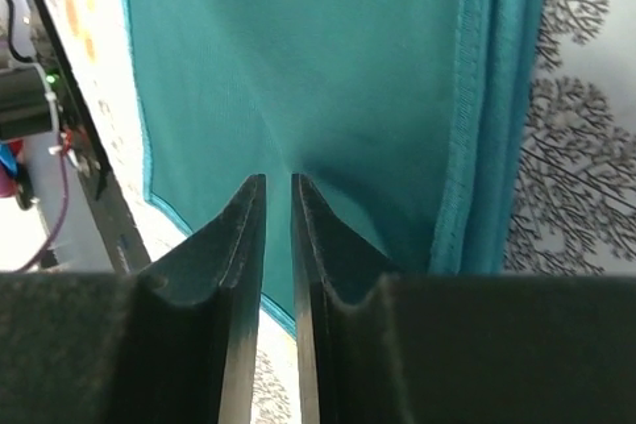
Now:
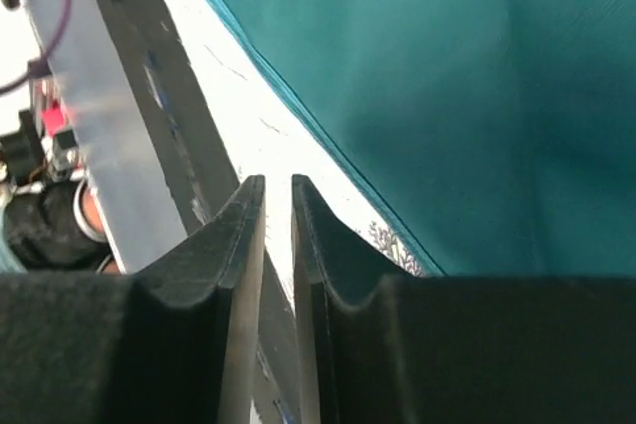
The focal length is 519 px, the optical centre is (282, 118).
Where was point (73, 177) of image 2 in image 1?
hidden
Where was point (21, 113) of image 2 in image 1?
hidden
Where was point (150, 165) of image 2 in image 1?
hidden
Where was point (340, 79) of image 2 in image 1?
hidden
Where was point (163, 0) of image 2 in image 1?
[124, 198]
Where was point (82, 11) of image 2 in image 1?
[77, 207]
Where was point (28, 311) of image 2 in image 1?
on the gripper
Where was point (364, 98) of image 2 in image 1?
hidden
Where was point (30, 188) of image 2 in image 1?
hidden
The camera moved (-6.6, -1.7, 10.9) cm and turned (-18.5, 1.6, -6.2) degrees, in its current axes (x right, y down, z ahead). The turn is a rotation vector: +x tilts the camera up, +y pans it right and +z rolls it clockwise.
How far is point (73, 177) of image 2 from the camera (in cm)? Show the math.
Match in image 1: hidden, so can't triangulate
Depth ≈ 93.1 cm
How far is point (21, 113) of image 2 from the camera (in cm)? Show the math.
Match in image 1: hidden, so can't triangulate
Depth ≈ 96.2 cm
